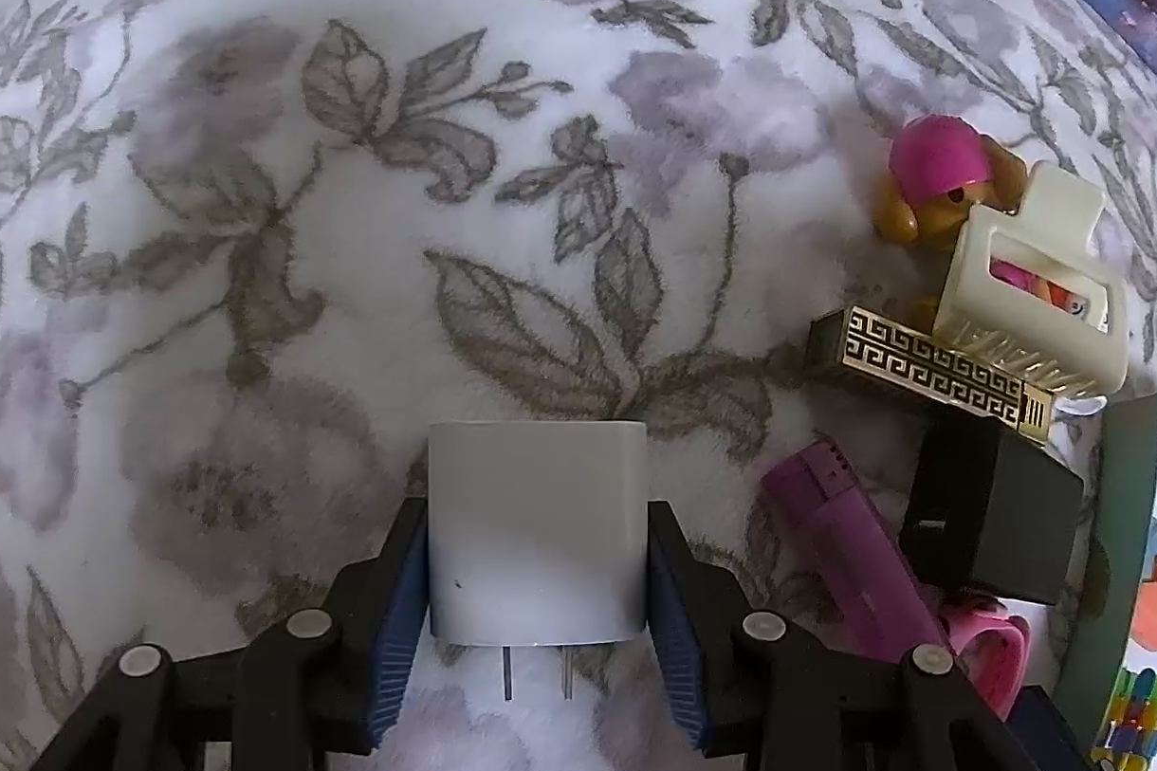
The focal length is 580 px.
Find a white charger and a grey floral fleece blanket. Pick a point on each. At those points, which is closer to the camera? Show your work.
White charger: at (537, 507), depth: about 10.0 cm
Grey floral fleece blanket: at (363, 93), depth: about 14.9 cm
Depths: 10.0 < 14.9
Closer: white charger
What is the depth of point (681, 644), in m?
0.079
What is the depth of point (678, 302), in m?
0.138
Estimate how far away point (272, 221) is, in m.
0.140
